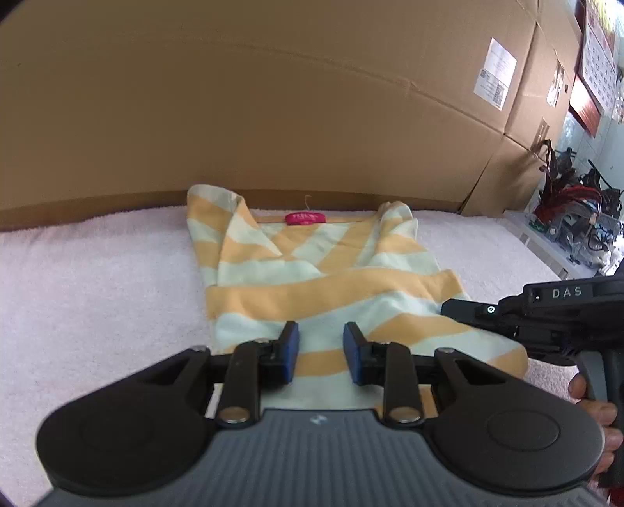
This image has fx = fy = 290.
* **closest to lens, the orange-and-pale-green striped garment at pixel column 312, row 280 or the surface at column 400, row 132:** the orange-and-pale-green striped garment at pixel column 312, row 280
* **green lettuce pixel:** can't see any green lettuce
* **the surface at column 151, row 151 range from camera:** 20cm
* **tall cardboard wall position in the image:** column 272, row 109
